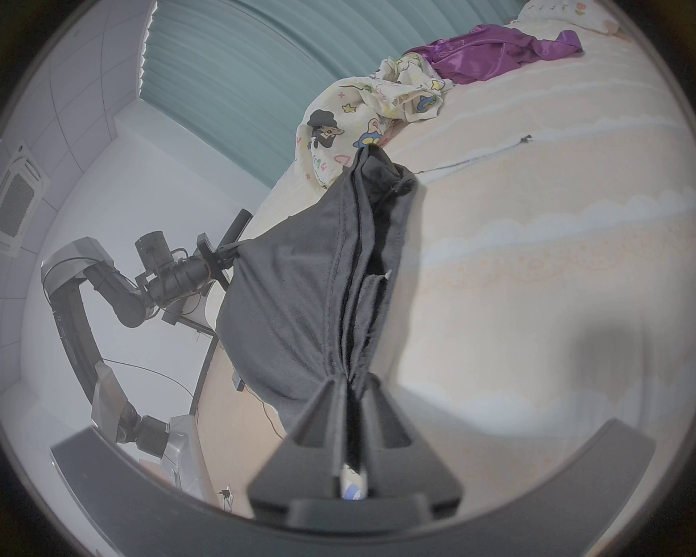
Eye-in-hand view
Tell me the distance from the viewpoint to the surface at (422, 326). Spell it out.
eight centimetres
What is the depth value of the surface at (443, 276)? Spell it out.
nine centimetres
Depth estimate for the surface at (436, 170), please. Spell it out.
thirteen centimetres
